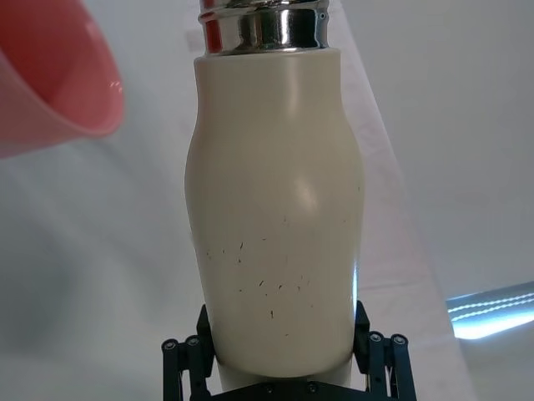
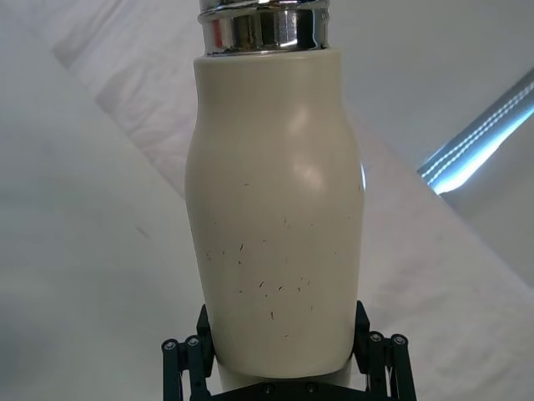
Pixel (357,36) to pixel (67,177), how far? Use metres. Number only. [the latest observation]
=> 0.600
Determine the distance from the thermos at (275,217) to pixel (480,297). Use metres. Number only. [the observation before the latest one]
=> 0.784
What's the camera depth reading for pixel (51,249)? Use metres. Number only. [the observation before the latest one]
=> 0.185
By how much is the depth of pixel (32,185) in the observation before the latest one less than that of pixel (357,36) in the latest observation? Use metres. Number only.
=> 0.486
